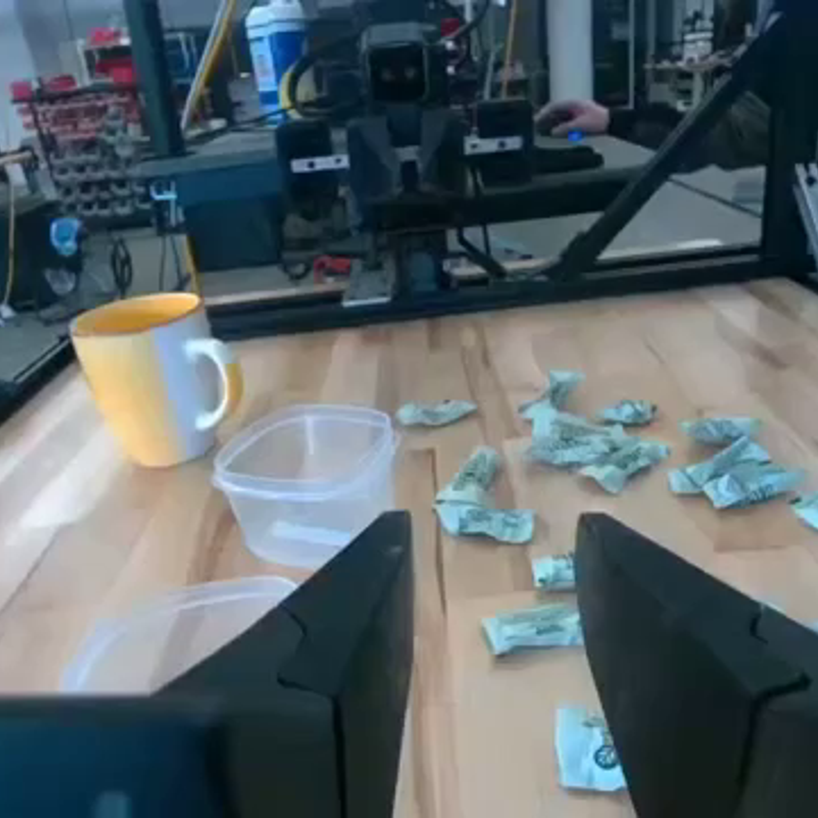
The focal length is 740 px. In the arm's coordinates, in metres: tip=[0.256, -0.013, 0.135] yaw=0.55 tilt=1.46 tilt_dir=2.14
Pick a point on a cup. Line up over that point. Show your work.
Cup: pixel (162, 373)
Going straight down, the gripper lands: below the picture
Offset right in the picture ~ -0.153 m
Offset up in the picture ~ 0.250 m
Picture right, in the arm's axes = (cos(yaw), sin(yaw)) = (cos(0.55), sin(0.55)) = (0.853, 0.523)
Picture up, in the arm's axes = (-sin(yaw), cos(yaw)) = (-0.523, 0.853)
Move = offset right * picture right + offset up * picture up = -0.153 * (0.853, 0.523) + 0.250 * (-0.523, 0.853) = (-0.261, 0.133) m
Target = tip + move = (0.256, -0.013) + (-0.261, 0.133) = (-0.005, 0.120) m
Distance to move = sqrt((-0.261)**2 + 0.133**2) = 0.293 m
Already lined up (within 0.02 m)? 0.293 >= 0.02, so no
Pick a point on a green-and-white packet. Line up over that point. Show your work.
Green-and-white packet: pixel (541, 625)
Going straight down, the gripper lands: below the picture
Offset right in the picture ~ 0.018 m
Offset up in the picture ~ 0.115 m
Picture right, in the arm's axes = (cos(yaw), sin(yaw)) = (cos(0.55), sin(0.55)) = (0.853, 0.523)
Picture up, in the arm's axes = (-sin(yaw), cos(yaw)) = (-0.523, 0.853)
Move = offset right * picture right + offset up * picture up = 0.018 * (0.853, 0.523) + 0.115 * (-0.523, 0.853) = (-0.045, 0.108) m
Target = tip + move = (0.256, -0.013) + (-0.045, 0.108) = (0.211, 0.095) m
Distance to move = sqrt((-0.045)**2 + 0.108**2) = 0.117 m
Already lined up (within 0.02 m)? 0.117 >= 0.02, so no
